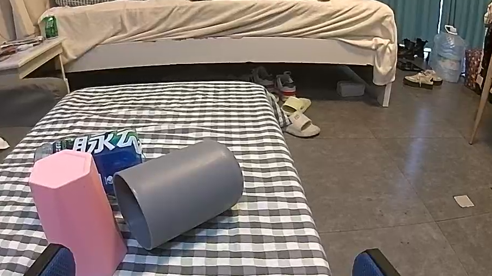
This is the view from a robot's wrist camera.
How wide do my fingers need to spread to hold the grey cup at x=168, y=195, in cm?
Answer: approx. 6.5 cm
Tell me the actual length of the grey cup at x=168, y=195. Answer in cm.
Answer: approx. 11.7 cm
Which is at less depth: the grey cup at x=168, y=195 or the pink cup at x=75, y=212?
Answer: the pink cup
